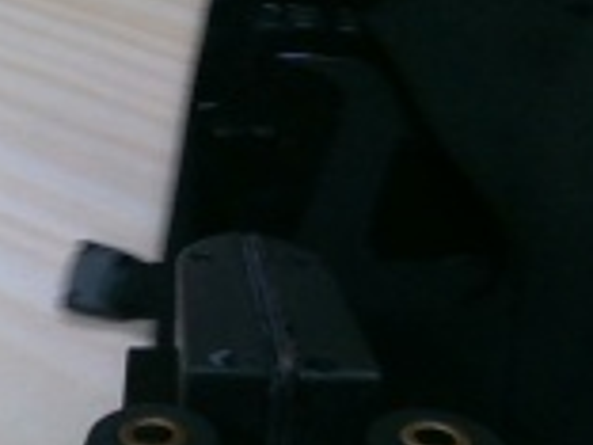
(1) Depth to the spot at pixel (416, 77), please.
Solution: About 171 millimeters.
(2) Depth to the glove at (537, 165), please.
Solution: About 164 millimeters.
(3) Depth to the spot at pixel (336, 55), please.
Solution: About 175 millimeters.
(4) Depth to the spot at pixel (583, 427), please.
Solution: About 122 millimeters.
(5) Depth to the spot at pixel (5, 24), please.
Solution: About 183 millimeters.
(6) Depth to the spot at pixel (511, 108), please.
Solution: About 171 millimeters.
